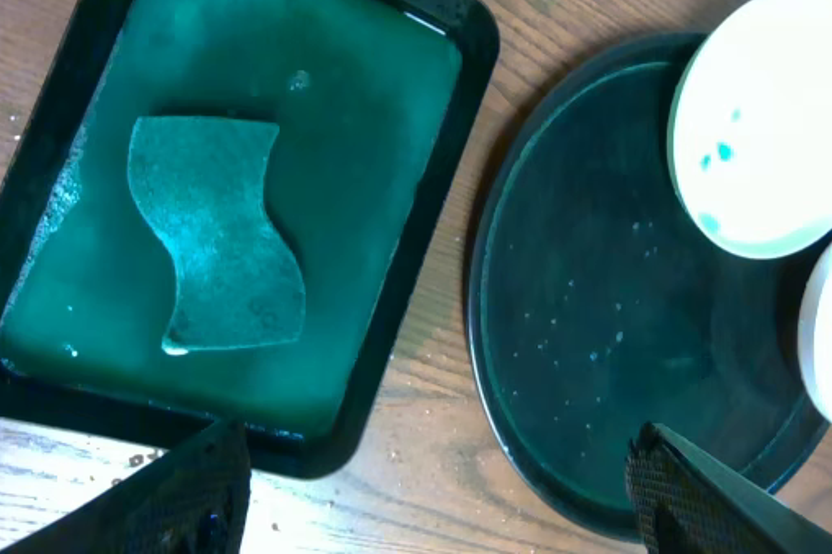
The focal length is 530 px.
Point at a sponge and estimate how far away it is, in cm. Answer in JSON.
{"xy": [216, 236], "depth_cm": 26.2}
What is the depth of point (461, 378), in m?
0.340
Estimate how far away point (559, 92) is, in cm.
33.5
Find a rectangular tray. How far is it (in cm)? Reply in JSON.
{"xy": [355, 162], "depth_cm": 30.6}
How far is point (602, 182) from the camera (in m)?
0.361
